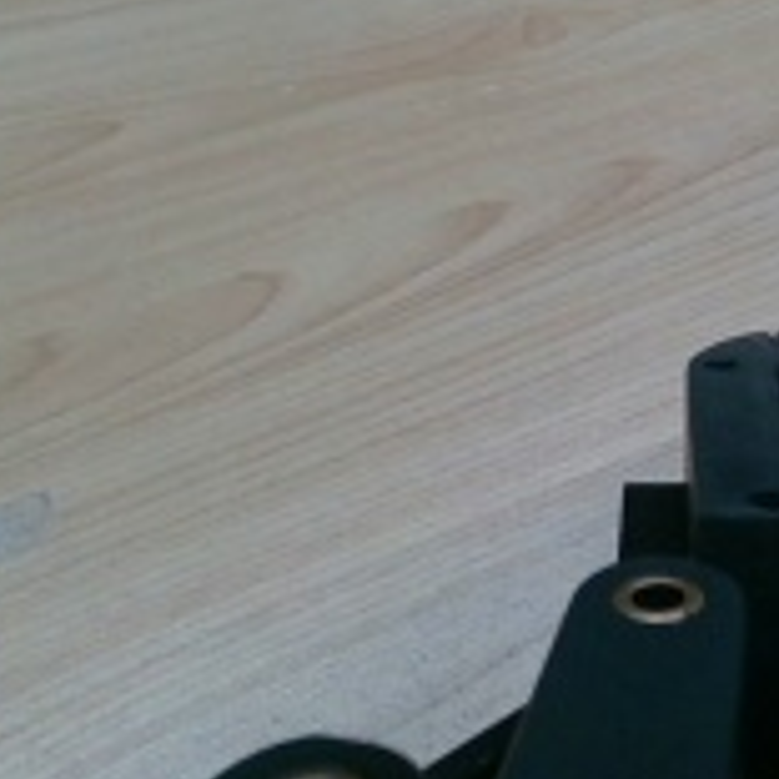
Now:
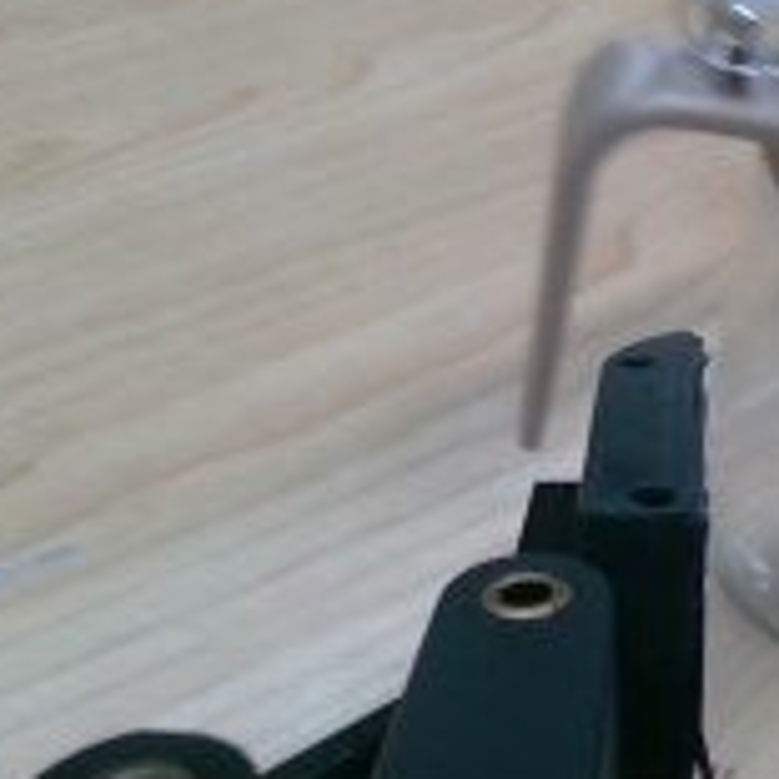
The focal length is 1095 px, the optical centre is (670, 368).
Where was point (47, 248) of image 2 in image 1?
[666, 286]
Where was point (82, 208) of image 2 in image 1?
[687, 240]
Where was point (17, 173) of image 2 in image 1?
[616, 194]
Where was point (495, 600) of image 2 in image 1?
on the gripper
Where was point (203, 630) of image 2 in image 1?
out of view
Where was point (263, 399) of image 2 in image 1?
out of view
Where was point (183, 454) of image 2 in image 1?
out of view
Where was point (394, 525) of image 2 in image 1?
out of view
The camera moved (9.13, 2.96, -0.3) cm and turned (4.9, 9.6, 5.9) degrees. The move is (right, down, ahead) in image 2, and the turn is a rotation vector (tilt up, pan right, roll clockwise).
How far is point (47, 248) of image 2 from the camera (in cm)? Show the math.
Same point in image 1: (666, 286)
Lens distortion: small
Without the rotation = (666, 286) rotated by (-4.9, -9.6, -5.9) degrees = (477, 390)
Shift in x = 477 - 47 = 430 px
Pixels from centre = 477 - 670 = -193 px
Depth = (focal length · move right - pixels from centre · move ahead) / shift = (1095 · 9.13 - (-193) · (-0.3)) / 430 = (9997.35 - 57.9) / 430 = 9939.45 / 430 = 23.1 cm
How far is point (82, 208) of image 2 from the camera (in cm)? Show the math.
Same point in image 1: (687, 240)
Lens distortion: small
Without the rotation = (687, 240) rotated by (-4.9, -9.6, -5.9) degrees = (494, 342)
Shift in x = 494 - 82 = 412 px
Pixels from centre = 494 - 670 = -176 px
Depth = (focal length · move right - pixels from centre · move ahead) / shift = (1095 · 9.13 - (-176) · (-0.3)) / 412 = (9997.35 - 52.8) / 412 = 9944.55 / 412 = 24.1 cm
